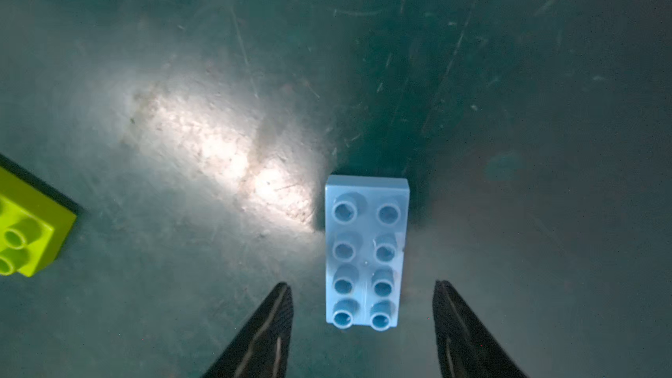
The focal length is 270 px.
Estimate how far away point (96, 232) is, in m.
0.127
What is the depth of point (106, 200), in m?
0.122
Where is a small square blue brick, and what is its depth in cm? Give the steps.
Position in the image: (367, 203)
Opposite edges: (326, 251), (403, 255)
Span in the image = √((403 − 326)² + (255 − 251)²) = 77 px
True span ≈ 3.2 cm
Distance from the camera = focal length × true span / span in the image = 270 × 3.2 / 77 = 11.2 cm
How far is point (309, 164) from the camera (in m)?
0.115
